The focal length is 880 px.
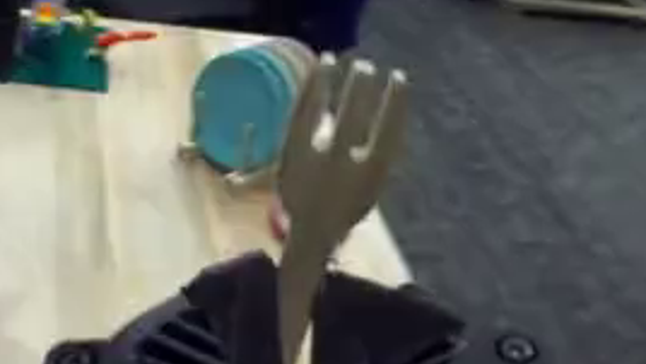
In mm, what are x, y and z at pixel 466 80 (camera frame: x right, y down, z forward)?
(542, -385, 3384)

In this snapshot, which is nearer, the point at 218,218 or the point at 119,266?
the point at 119,266

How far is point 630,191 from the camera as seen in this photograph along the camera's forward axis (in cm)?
295.8

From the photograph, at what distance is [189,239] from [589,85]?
3142mm

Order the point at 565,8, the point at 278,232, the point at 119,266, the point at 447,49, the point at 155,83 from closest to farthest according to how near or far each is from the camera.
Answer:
the point at 119,266 < the point at 278,232 < the point at 155,83 < the point at 447,49 < the point at 565,8

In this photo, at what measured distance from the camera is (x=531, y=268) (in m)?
2.444

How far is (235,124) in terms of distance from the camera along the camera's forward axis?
2.826 feet

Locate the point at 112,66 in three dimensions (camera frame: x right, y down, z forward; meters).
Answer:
(-0.244, -0.134, 1.012)

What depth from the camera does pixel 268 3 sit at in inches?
79.27

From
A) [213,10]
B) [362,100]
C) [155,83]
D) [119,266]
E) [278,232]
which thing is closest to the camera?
[362,100]

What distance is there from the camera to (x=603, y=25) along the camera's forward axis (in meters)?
4.319

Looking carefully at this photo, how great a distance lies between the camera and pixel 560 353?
217.2cm

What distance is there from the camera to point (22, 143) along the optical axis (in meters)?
0.845

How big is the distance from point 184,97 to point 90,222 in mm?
265

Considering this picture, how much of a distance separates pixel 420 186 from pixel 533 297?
1.667ft

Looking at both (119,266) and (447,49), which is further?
(447,49)

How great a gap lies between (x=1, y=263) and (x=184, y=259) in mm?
150

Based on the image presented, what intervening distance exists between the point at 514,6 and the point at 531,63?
583 millimetres

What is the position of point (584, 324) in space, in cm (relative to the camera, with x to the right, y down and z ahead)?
(67.1, 36.7, 228.8)

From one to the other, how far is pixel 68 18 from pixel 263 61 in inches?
10.06

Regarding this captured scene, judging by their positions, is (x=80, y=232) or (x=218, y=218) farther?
(x=218, y=218)

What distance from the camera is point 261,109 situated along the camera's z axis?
0.842m

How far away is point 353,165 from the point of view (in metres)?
0.192
